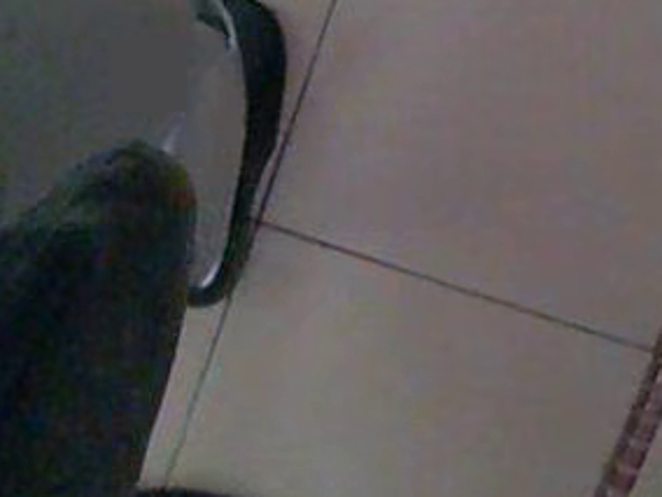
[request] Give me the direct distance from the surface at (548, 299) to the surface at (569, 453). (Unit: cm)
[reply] 11.5 centimetres
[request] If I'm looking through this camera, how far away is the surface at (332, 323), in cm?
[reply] 65.8 centimetres
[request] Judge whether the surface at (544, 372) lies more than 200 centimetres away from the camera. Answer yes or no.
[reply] no
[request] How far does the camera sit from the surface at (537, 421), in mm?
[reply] 673 millimetres
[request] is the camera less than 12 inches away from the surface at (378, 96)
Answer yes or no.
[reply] no
